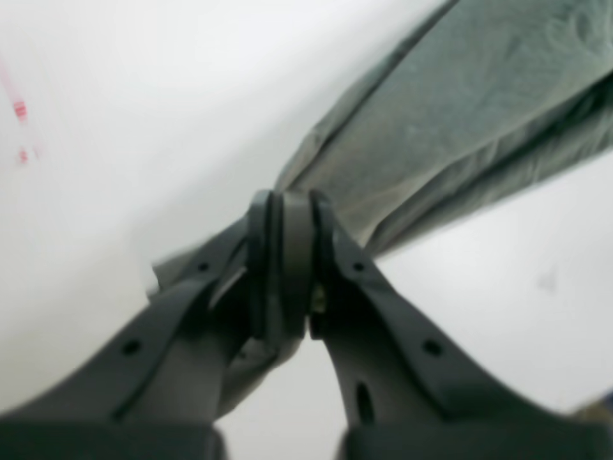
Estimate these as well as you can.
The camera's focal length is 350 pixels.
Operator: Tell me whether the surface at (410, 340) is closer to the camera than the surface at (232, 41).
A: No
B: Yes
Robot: B
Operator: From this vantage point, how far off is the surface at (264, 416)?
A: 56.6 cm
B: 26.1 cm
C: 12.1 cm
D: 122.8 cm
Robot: B
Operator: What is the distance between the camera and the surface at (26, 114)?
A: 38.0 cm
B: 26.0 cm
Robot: B
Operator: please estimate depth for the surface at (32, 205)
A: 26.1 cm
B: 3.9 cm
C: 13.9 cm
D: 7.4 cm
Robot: A
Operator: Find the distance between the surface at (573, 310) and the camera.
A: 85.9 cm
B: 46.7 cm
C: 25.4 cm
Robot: C
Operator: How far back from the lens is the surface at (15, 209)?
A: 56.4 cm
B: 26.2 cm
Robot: B
